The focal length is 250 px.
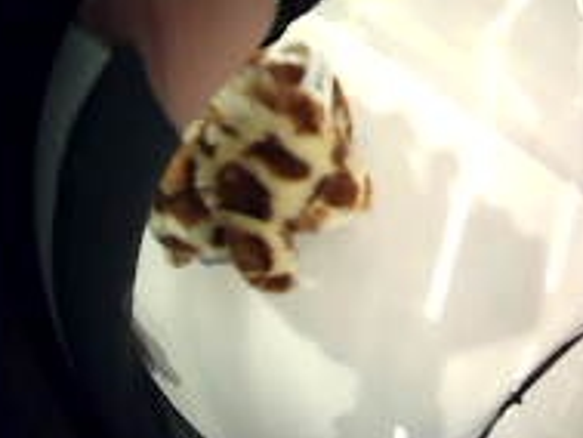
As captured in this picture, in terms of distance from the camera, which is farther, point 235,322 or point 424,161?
point 235,322

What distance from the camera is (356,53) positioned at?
0.525ft

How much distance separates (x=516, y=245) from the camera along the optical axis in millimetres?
140

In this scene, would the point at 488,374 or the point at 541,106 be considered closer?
the point at 541,106

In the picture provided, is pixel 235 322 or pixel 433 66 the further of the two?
pixel 235 322

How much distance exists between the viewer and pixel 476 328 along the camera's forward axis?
0.506ft

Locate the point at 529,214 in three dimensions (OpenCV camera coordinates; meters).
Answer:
(0.180, 0.004, 0.135)

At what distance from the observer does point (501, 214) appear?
14.1 cm

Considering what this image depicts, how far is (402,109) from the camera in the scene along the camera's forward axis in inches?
6.07

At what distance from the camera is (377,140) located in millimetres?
160

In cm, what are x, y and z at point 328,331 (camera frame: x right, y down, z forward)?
(1.9, 8.3, 18.1)

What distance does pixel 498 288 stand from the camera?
0.147m

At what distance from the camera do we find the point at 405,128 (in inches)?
6.09

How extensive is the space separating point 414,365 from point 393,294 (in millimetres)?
68

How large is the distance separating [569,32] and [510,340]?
349 mm

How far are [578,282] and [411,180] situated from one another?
204 millimetres

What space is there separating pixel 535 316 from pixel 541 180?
12.8cm

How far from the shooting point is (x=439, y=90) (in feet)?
0.478

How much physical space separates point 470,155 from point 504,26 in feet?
0.470

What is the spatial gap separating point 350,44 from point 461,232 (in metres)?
0.167

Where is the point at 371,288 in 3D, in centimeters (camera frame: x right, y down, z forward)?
(5.2, 4.9, 17.0)
